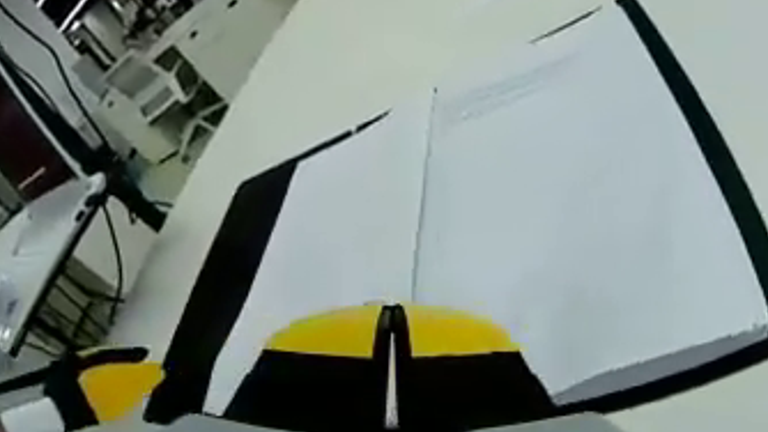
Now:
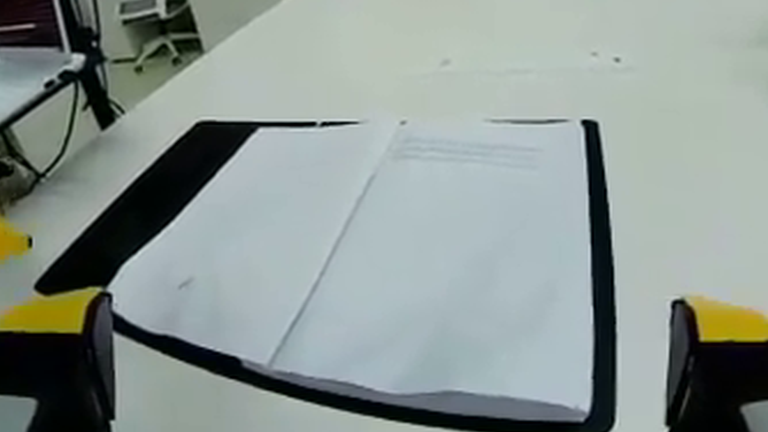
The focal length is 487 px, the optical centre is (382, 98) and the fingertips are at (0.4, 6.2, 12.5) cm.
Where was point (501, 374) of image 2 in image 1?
[664, 320]
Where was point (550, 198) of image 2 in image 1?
[622, 94]
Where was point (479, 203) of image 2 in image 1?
[550, 135]
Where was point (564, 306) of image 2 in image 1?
[690, 206]
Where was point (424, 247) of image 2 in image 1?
[513, 208]
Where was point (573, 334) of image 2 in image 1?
[718, 237]
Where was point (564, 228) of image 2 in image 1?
[652, 120]
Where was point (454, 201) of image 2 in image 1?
[523, 144]
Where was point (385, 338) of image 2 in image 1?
[515, 330]
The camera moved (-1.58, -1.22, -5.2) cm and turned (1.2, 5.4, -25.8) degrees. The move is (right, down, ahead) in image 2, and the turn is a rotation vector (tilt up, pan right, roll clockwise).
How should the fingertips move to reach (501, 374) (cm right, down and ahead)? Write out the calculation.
Same point in image 1: (664, 320)
Lens distortion: too large to triangulate
Estimated depth ≈ 22.9 cm
Right of the camera ≈ 6.5 cm
Down from the camera ≈ 15.1 cm
From the fingertips = (right, down, depth) - fingertips = (6.5, 15.1, 22.9) - (0.4, 6.2, 12.5) = (6.1, 8.9, 10.4) cm
Between the fingers? no
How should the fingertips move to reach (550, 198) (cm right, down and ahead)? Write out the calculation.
Same point in image 1: (622, 94)
Lens distortion: too large to triangulate
Estimated depth ≈ 35.8 cm
Right of the camera ≈ 13.1 cm
Down from the camera ≈ 7.9 cm
From the fingertips = (right, down, depth) - fingertips = (13.1, 7.9, 35.8) - (0.4, 6.2, 12.5) = (12.7, 1.7, 23.3) cm
Between the fingers? no
